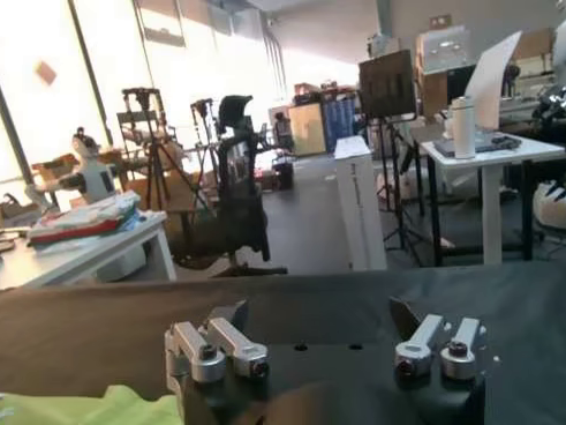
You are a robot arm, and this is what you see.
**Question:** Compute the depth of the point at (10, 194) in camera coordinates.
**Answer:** 374 cm

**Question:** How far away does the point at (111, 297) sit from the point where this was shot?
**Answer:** 69 cm

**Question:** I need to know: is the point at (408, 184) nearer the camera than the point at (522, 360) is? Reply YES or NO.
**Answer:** NO

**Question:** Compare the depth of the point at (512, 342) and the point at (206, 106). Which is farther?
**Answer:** the point at (206, 106)

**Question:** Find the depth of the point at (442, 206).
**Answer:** 320 cm

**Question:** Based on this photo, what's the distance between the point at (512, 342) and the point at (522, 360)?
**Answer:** 3 cm

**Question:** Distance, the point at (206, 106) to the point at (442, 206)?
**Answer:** 237 cm

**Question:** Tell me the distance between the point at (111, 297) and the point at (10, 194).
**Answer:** 383 cm

